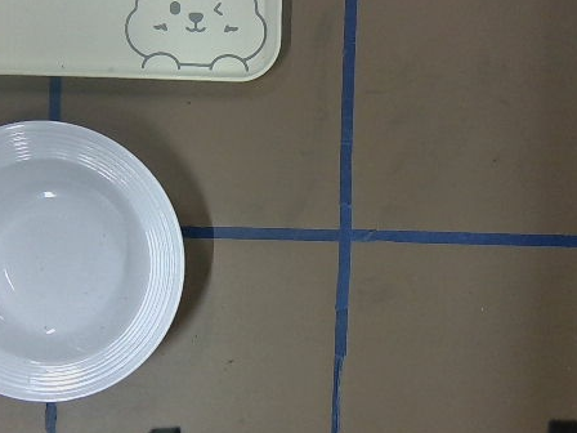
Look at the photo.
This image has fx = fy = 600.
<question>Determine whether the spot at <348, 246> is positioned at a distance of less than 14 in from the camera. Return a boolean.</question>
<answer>false</answer>
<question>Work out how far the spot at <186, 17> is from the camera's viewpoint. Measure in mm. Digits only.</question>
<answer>495</answer>
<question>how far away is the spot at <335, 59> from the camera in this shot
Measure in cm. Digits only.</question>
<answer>49.2</answer>
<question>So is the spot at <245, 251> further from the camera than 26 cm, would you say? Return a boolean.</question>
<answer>true</answer>
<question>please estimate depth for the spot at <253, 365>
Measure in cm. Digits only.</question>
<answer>50.6</answer>
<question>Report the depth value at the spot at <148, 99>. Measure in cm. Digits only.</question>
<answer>50.1</answer>
